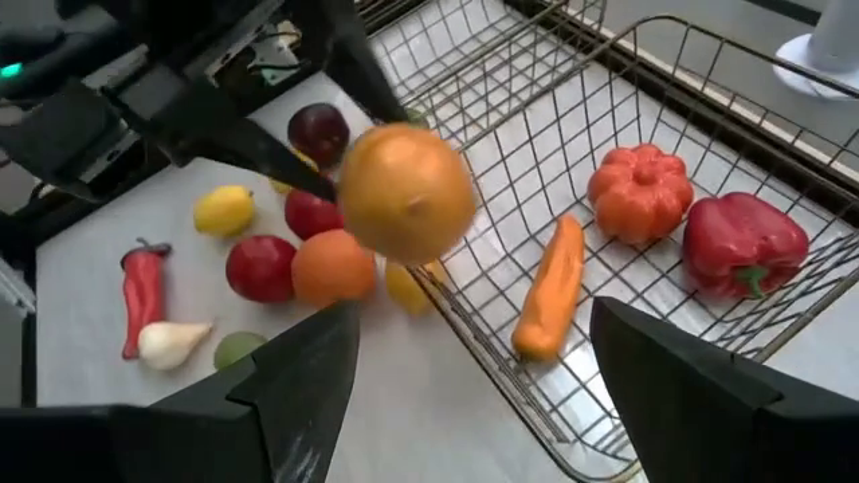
Operator: If the image were wrongly displayed as its mirror image, which way would one look from the carrot to find the red pepper at (745,242), right or left?
Robot: left
Operator: Hit the red pepper at (745,242) sideways toward the nearest side edge of the frame. Which way is that, right or left?
Robot: right
Operator: In the camera image, with column numbers increasing rightward, does the carrot have a smaller or larger column number than the gripper?
Robot: larger
